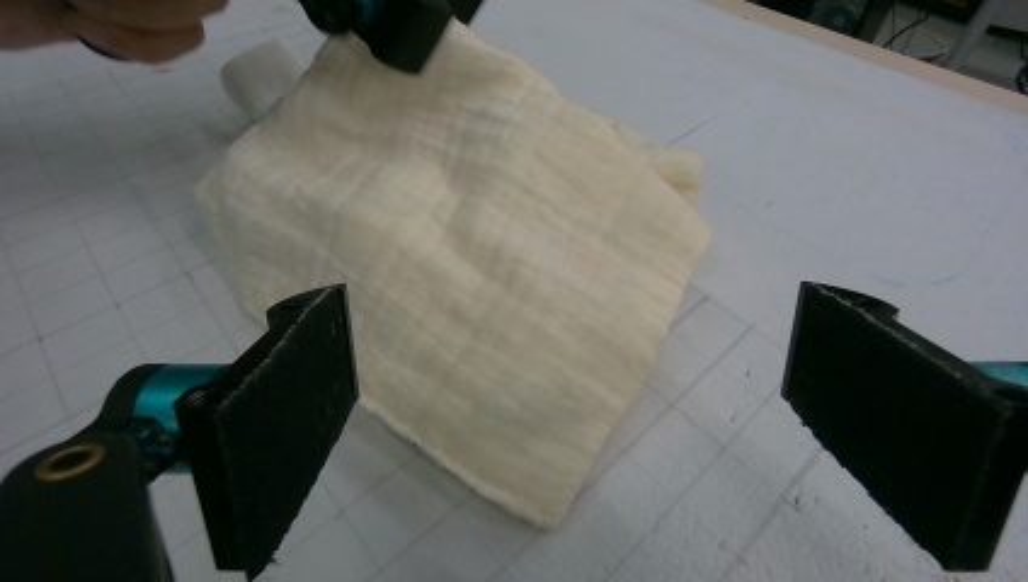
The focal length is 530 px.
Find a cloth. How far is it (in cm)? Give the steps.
Location: (437, 187)
Opposite edges: (257, 126), (651, 361)
Span in the image = sqrt((651 - 257)^2 + (361 - 126)^2) = 459 px
Real span ≈ 15.4 cm
Distance from the camera = focal length * real span / span in the image = 530 * 15.4 / 459 = 17.8 cm
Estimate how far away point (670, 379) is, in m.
0.173
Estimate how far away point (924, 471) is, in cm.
7.0
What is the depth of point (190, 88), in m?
0.295
